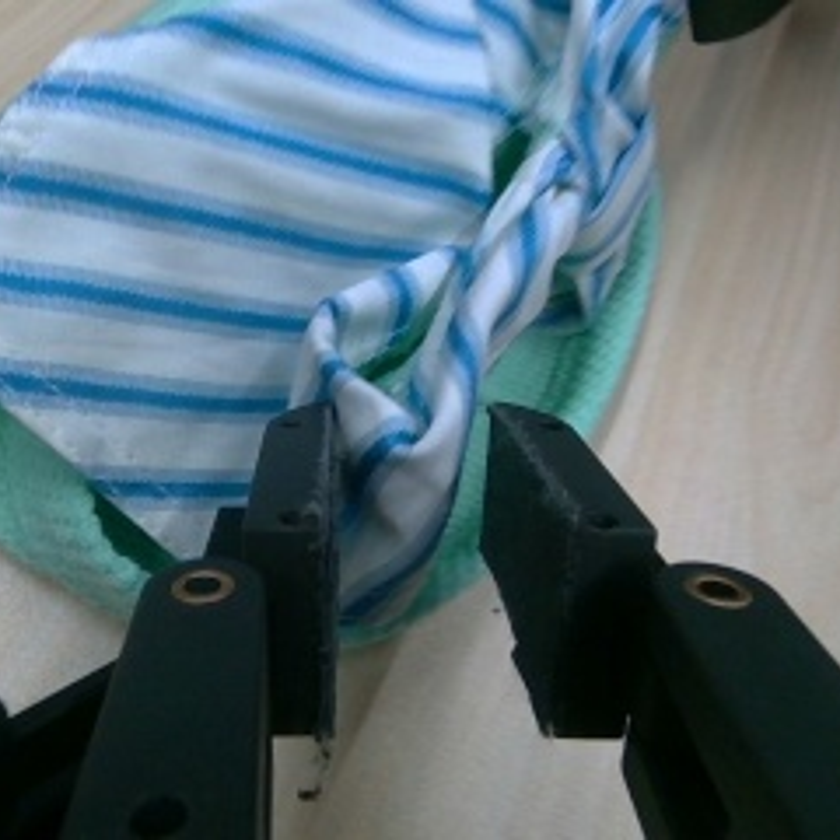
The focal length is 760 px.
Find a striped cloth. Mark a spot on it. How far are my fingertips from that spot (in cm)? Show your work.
Where the fingertips would meet: pixel (411, 470), depth ≈ 11.4 cm
Striped cloth: pixel (299, 194), depth ≈ 11.5 cm
Ahead = object depth - fingertip depth = 11.5 - 11.4 = 0.1 cm
Right of the fingertips ≈ -1.7 cm
Down from the fingertips ≈ -4.2 cm
Straight-line distance = sqrt(ahead^2 + right^2 + down^2) = sqrt(0.1^2 + (-1.7)^2 + (-4.2)^2) = 4.5 cm
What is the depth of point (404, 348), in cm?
11.9
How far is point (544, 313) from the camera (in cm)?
15.7
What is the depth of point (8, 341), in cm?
10.4
